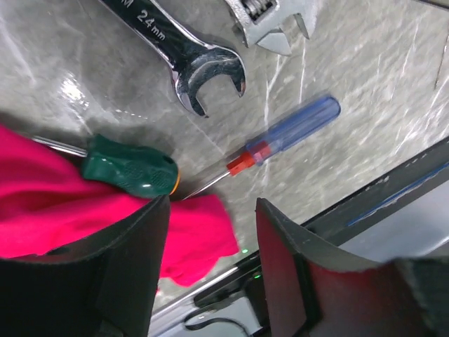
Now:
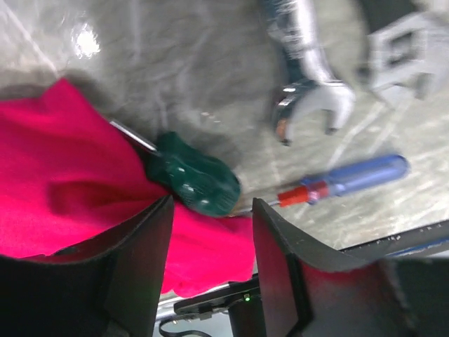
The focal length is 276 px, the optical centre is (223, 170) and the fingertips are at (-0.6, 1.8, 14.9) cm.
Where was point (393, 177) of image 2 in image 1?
[330, 119]
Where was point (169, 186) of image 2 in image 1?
[104, 180]
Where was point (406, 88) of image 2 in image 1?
[291, 33]
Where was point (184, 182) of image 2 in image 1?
[115, 172]
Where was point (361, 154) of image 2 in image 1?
[291, 106]
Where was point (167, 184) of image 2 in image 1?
[101, 179]
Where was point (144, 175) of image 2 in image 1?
[80, 176]
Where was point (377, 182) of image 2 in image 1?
[316, 128]
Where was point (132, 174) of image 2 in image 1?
[66, 178]
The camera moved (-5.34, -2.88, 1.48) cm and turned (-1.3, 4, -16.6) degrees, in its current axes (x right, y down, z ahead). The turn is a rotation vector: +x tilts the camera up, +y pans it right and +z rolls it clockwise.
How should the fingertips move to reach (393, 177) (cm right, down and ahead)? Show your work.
In image 1: (330, 119)
Lens distortion: small
Without the rotation = (330, 119) rotated by (1.3, -4, 16.6) degrees = (320, 143)
Parallax in x = 320 − 393 = -73 px
Pixels from centre = 320 − 223 = 97 px
Depth = (focal length × move right − pixels from centre × move ahead) / parallax = (276 × (-5.34) − 97 × 1.48) / (-73) = (-1473.84 − 143.56) / (-73) = -1617.4 / (-73) = 22.2 cm
Right of the camera ≈ 13.9 cm
Down from the camera ≈ 0.6 cm
Offset = (right, down, depth) − fingertips = (13.9, 0.6, 22.2) − (-0.6, 1.8, 14.9) = (14.5, -1.2, 7.3) cm
Is that point where the fingertips would close? no
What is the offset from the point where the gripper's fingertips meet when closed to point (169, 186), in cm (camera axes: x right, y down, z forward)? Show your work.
In image 1: (104, 180)
Lens distortion: small
Without the rotation = (104, 180) rotated by (1.3, -4, 16.6) degrees = (84, 136)
Parallax in x = 84 − 169 = -85 px
Pixels from centre = 84 − 223 = -139 px
Depth = (focal length × move right − pixels from centre × move ahead) / parallax = (276 × (-5.34) − (-139) × 1.48) / (-85) = (-1473.84 − (-205.72)) / (-85) = -1268.12 / (-85) = 14.9 cm
Right of the camera = (x − centre x) × depth / focal length = (169 − 223) × 14.9 / 276 = -2.9 cm
Down from the camera = (y − centre y) × depth / focal length = (186 − 170) × 14.9 / 276 = 0.9 cm
Offset = (right, down, depth) − fingertips = (-2.9, 0.9, 14.9) − (-0.6, 1.8, 14.9) = (-2.3, -0.9, 0.0) cm
Is that point where the fingertips would close? maybe
